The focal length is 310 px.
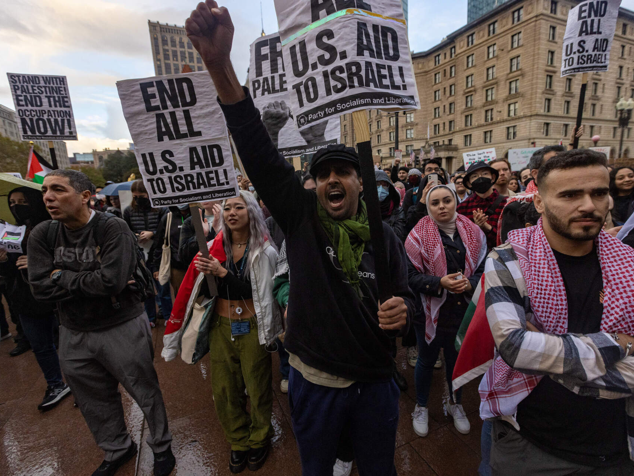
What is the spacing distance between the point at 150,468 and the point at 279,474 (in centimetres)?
110

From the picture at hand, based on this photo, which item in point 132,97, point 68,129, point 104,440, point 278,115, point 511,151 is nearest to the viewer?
point 132,97

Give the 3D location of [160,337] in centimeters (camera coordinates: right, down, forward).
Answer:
(-247, 158, 507)

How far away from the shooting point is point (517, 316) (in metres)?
1.37

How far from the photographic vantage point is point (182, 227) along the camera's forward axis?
356cm

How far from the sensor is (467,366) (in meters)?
1.69

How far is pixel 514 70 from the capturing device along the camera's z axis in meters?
35.8

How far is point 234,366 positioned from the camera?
264 cm

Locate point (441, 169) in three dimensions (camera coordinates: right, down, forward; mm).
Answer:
(2916, -1600, 7109)

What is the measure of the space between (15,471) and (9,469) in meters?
0.06

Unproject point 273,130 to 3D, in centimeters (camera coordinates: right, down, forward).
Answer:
(-57, -145, 425)

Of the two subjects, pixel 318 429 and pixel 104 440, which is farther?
pixel 104 440

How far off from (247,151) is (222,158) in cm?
101

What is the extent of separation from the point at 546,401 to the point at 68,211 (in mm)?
3247

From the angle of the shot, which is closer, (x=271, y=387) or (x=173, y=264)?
(x=271, y=387)

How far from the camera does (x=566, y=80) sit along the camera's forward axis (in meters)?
35.0

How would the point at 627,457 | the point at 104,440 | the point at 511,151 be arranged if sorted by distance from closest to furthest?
1. the point at 627,457
2. the point at 104,440
3. the point at 511,151

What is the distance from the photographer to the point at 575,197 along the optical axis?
142 cm

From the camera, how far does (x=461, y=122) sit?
42.8 meters

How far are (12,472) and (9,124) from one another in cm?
8918

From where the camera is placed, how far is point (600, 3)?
12.5 ft

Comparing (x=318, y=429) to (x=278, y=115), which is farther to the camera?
(x=278, y=115)

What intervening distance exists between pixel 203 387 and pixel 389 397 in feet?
9.11
